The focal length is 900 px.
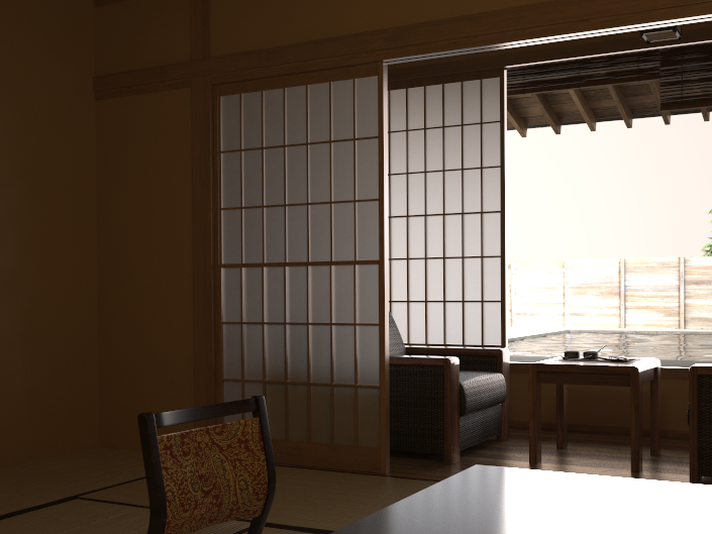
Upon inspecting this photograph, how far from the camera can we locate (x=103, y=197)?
16.6ft

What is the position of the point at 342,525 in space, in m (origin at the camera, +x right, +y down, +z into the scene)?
(-0.05, 0.95, 3.27)

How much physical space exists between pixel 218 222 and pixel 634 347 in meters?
4.63

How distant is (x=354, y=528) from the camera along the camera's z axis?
6.18 feet

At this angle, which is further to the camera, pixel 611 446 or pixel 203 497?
pixel 611 446

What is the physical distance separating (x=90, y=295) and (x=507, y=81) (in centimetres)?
288

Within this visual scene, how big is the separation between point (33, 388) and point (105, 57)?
1850 millimetres

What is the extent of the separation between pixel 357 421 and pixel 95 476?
1253 millimetres

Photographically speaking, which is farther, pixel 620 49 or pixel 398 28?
pixel 620 49

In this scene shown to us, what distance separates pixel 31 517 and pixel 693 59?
424cm

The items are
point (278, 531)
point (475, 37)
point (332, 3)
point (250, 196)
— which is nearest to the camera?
point (278, 531)

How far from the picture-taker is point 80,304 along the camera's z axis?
4.96 metres

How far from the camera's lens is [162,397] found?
482 cm

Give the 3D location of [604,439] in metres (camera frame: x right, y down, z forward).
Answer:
(1.43, 0.99, 5.05)

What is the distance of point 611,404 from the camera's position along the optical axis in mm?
5302

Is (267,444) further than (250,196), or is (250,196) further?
(250,196)

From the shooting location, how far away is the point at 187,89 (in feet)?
15.7

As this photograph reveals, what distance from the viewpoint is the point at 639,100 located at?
676 cm

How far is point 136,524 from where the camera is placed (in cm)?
333

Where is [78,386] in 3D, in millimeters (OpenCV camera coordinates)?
(-1511, 651, 4923)

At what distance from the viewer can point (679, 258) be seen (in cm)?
1094

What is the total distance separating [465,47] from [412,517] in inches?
101

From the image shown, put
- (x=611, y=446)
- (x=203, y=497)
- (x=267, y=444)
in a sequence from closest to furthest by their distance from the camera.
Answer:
(x=203, y=497) < (x=267, y=444) < (x=611, y=446)
